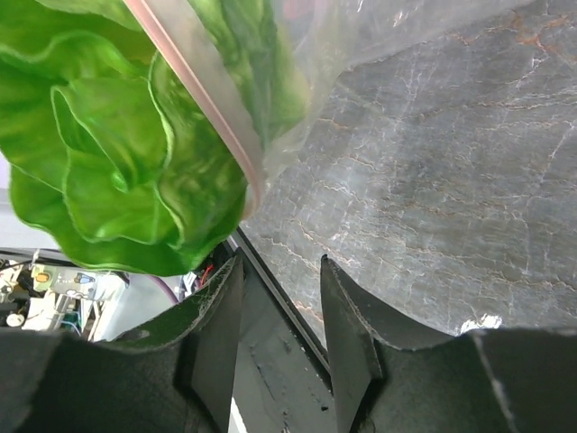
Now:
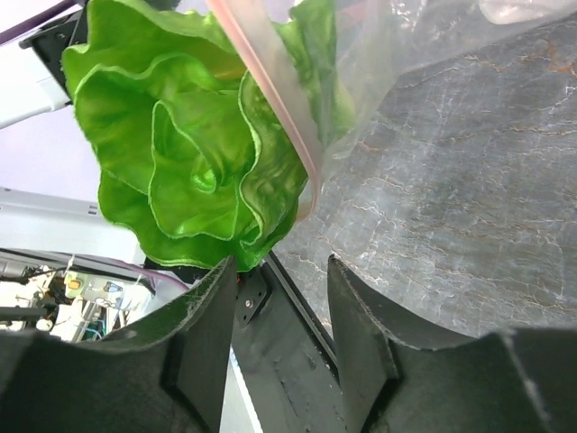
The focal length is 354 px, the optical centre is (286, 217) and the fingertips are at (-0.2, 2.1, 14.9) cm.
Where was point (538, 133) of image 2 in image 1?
[505, 108]
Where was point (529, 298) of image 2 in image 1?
[496, 274]
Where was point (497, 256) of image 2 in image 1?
[465, 234]
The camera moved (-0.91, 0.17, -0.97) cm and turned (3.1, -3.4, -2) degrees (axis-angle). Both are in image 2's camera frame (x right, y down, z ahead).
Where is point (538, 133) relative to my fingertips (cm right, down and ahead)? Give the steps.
Match in image 1: (505, 108)
Lens distortion: small
Corrected for the turn = (505, 108) rotated by (-3.1, 3.4, 2) degrees = (535, 133)
Shift in x = 535 - 538 = -3 px, too small to triangulate
Estimated depth: about 25.9 cm
Right of the camera: about 18.7 cm
Down from the camera: about -6.2 cm
Offset = (right, down, depth) - fingertips = (18.7, -6.2, 25.9) - (-0.2, 2.1, 14.9) = (18.9, -8.3, 11.0) cm
Between the fingers? no
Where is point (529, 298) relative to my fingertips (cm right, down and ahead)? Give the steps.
Match in image 1: (496, 274)
Lens distortion: small
Corrected for the turn = (496, 274) rotated by (-3.1, 3.4, 2) degrees = (525, 305)
Shift in y = 305 - 298 = 7 px, too small to triangulate
Estimated depth: about 23.0 cm
Right of the camera: about 16.0 cm
Down from the camera: about 5.3 cm
Offset = (right, down, depth) - fingertips = (16.0, 5.3, 23.0) - (-0.2, 2.1, 14.9) = (16.2, 3.2, 8.1) cm
Between the fingers? no
